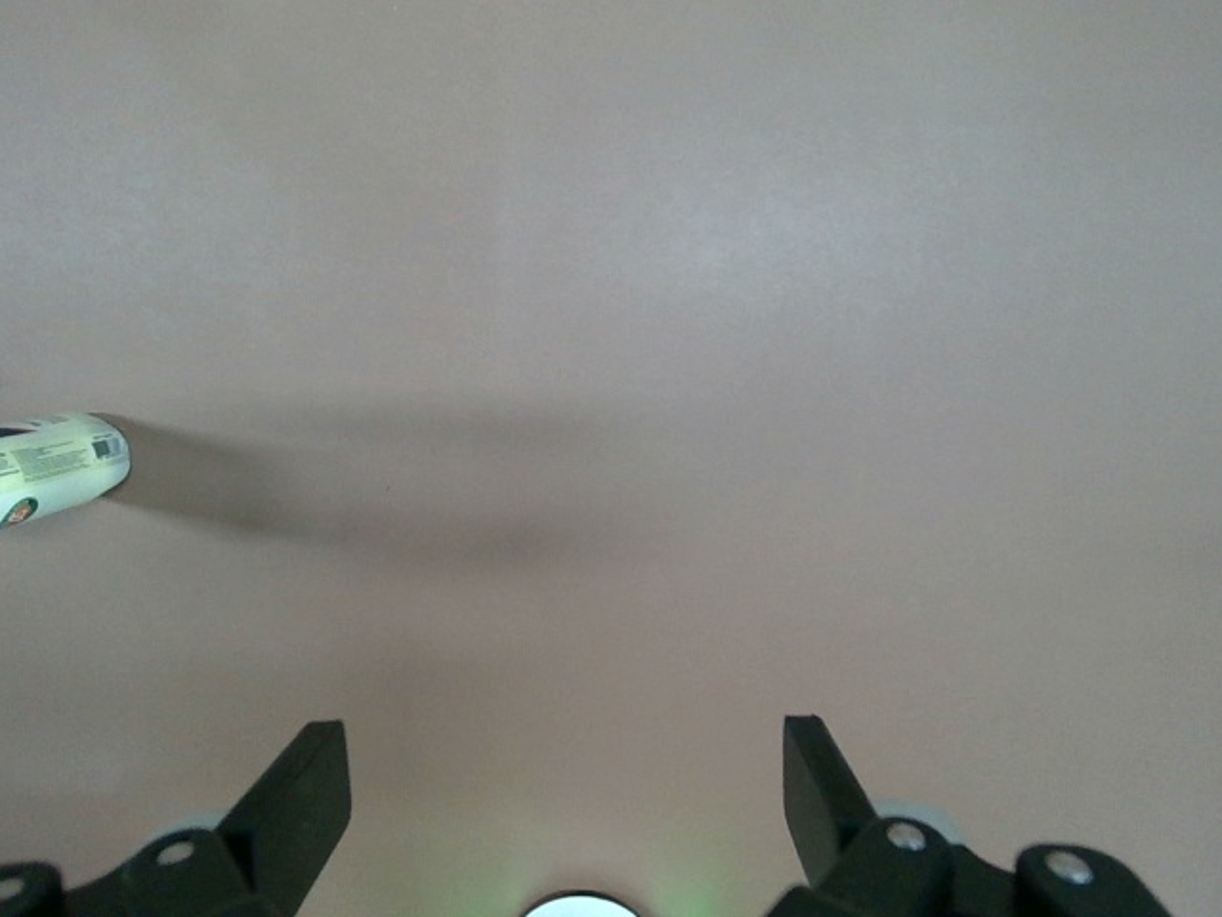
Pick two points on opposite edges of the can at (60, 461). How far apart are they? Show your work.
Real size: about 7.4 cm
Edge pixels: (53, 415), (67, 507)
Size in pixels = sqrt((67 - 53)^2 + (507 - 415)^2) = 93 px
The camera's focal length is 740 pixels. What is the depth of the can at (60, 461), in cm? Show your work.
Depth = focal length * real size / size in pixels = 740 * 7.4 / 93 = 58.9 cm
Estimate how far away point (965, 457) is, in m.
0.605
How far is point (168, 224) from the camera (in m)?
0.583
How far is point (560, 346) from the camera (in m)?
0.595
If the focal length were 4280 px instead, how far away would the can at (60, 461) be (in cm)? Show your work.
Depth = focal length * real size / size in pixels = 4280 * 7.4 / 93 = 340.6 cm
